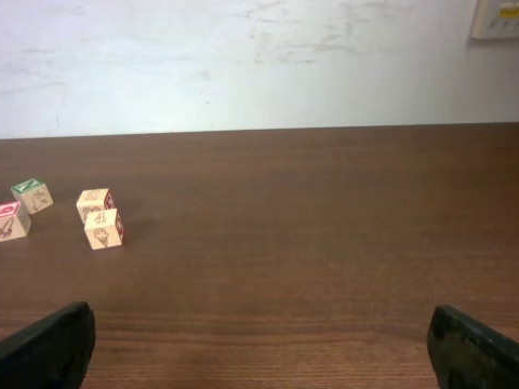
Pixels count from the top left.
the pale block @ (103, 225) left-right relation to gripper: left
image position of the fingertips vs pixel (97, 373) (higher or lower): higher
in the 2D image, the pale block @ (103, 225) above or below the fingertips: above
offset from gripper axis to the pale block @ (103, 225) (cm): left 16.2 and down 10.8
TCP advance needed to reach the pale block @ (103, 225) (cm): 24.0
